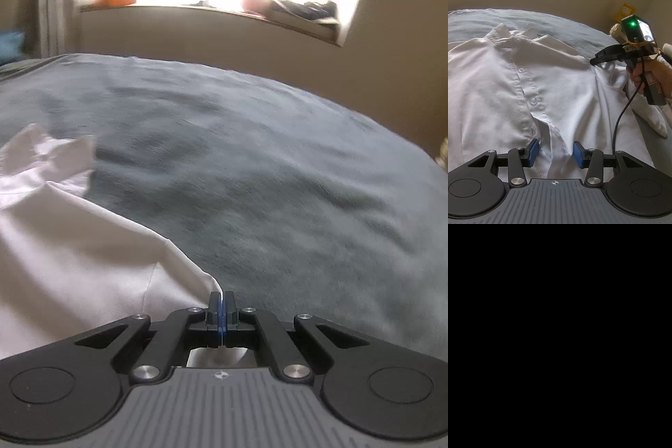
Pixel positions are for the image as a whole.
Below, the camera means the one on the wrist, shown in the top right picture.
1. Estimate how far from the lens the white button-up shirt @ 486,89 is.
About 16.4 centimeters.
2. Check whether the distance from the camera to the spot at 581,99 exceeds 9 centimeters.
yes
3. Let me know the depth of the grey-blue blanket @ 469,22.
The grey-blue blanket @ 469,22 sits about 28.9 centimeters away.
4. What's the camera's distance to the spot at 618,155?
9.0 centimeters or so.
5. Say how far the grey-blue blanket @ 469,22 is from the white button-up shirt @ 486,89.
Estimated: 38.1 centimeters.
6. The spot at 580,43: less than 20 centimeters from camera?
no
